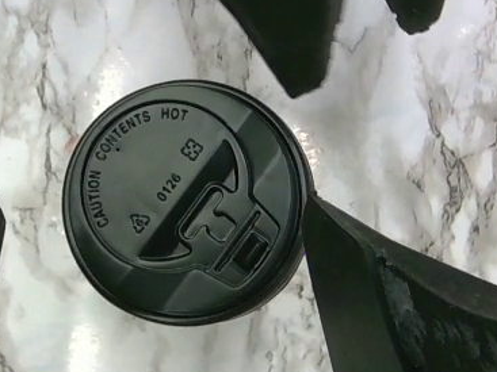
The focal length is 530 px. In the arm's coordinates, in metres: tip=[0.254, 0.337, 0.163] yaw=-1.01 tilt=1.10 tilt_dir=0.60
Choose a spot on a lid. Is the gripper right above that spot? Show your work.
Lid: at (187, 187)
Spot straight below the gripper: (161, 225)
Error right in the image ≈ 0.009 m
Error up in the image ≈ 0.013 m
Image right, in the arm's axes = (cos(yaw), sin(yaw)) = (cos(-1.01), sin(-1.01)) = (0.532, -0.847)
Image up, in the arm's axes = (-sin(yaw), cos(yaw)) = (0.847, 0.532)
Move = error right · image right + error up · image up = 0.009 · (0.532, -0.847) + 0.013 · (0.847, 0.532) = (0.016, -0.001) m
Goal = tip + move = (0.254, 0.337) + (0.016, -0.001) = (0.270, 0.336) m
Distance to move = √(0.016² + (-0.001)²) = 0.016 m
Lined up (within 0.02 m)? 0.016 < 0.02, so yes
